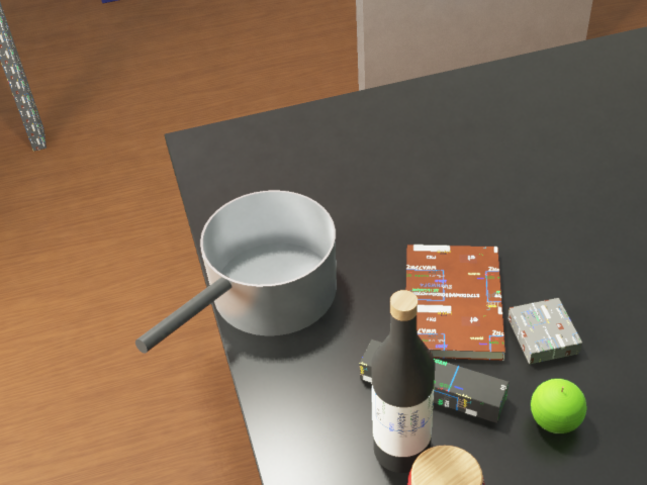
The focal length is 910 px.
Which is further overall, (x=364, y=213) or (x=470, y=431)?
(x=364, y=213)

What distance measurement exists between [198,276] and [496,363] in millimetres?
1292

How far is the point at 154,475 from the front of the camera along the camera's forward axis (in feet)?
6.682

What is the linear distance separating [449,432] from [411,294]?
12.06 inches

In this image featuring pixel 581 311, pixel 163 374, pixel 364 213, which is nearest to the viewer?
pixel 581 311

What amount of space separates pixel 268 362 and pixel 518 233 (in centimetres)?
46.7

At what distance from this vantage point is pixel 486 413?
123.0cm

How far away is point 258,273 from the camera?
1.449 metres

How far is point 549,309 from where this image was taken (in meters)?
1.336

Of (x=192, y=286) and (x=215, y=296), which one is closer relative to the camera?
(x=215, y=296)

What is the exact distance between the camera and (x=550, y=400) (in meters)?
1.183

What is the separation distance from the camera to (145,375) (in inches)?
87.90

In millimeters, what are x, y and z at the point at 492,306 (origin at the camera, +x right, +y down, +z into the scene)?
(252, 96, 1354)

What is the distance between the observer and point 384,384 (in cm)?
106.5

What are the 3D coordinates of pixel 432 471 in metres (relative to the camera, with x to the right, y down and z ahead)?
(0.127, 0.268, 1.063)

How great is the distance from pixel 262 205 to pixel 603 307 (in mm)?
544

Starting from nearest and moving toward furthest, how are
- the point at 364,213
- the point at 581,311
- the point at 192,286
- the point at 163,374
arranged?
the point at 581,311 < the point at 364,213 < the point at 163,374 < the point at 192,286

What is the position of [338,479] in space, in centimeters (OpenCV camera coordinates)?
(1.9, 31.0, 119.0)

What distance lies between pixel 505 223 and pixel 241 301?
1.556 feet

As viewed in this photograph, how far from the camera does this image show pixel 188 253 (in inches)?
99.16

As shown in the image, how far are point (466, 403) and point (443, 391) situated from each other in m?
0.035

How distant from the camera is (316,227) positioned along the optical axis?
56.28 inches

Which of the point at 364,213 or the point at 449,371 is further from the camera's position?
the point at 364,213
